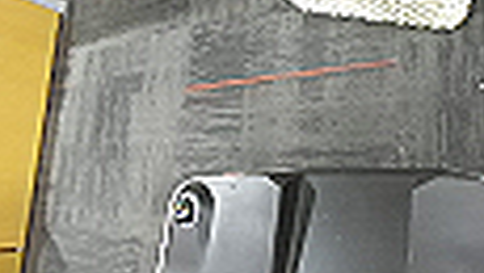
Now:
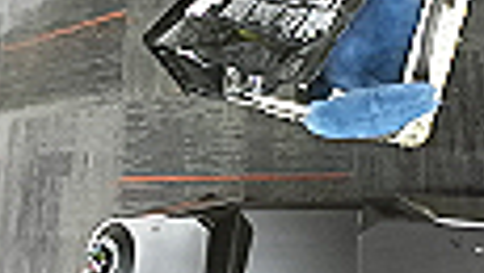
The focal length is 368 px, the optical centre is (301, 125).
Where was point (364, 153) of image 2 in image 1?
[406, 42]
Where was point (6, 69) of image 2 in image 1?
[84, 9]
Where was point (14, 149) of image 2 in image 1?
[89, 75]
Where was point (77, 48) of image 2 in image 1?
out of view
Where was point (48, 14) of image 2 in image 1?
out of view
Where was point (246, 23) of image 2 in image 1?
out of view
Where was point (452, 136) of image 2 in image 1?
out of view
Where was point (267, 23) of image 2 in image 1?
out of view
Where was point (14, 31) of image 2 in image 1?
out of view
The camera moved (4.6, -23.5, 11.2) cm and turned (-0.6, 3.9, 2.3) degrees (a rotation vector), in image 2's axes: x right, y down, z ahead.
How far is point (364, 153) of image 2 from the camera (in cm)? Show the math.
In image 1: (406, 42)
Lens distortion: small
Without the rotation = (406, 42) rotated by (0.6, -3.9, -2.3) degrees = (376, 36)
Shift in y = 36 - 153 = -117 px
Pixels from centre = 36 - 125 = -89 px
Depth = (focal length × move down - pixels from centre × move ahead) / shift = (368 × (-23.5) - (-89) × 11.2) / (-117) = (-8648 - (-996.8)) / (-117) = -7651.2 / (-117) = 65.4 cm
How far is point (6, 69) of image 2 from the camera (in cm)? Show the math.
In image 1: (84, 9)
Lens distortion: small
Without the rotation = (84, 9) rotated by (0.6, -3.9, -2.3) degrees = (43, 9)
Shift in y = 9 - 69 = -60 px
Pixels from centre = 9 - 125 = -116 px
Depth = (focal length × move down - pixels from centre × move ahead) / shift = (368 × (-23.5) - (-116) × 11.2) / (-60) = (-8648 - (-1299.2)) / (-60) = -7348.8 / (-60) = 122.5 cm
